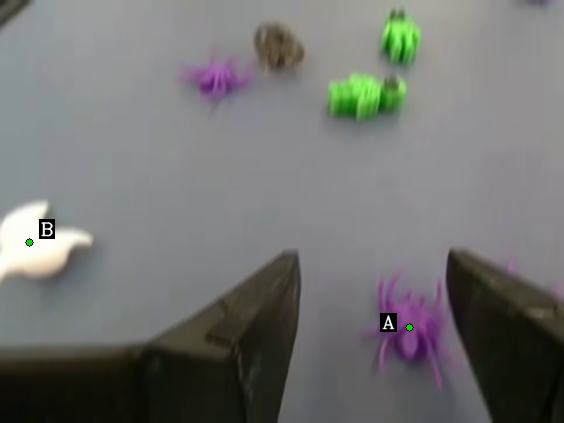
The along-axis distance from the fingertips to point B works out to 0.008 meters.
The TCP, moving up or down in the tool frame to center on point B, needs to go 0.006 meters up.
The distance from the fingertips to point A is 0.024 meters.
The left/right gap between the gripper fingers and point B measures 0.103 meters left.
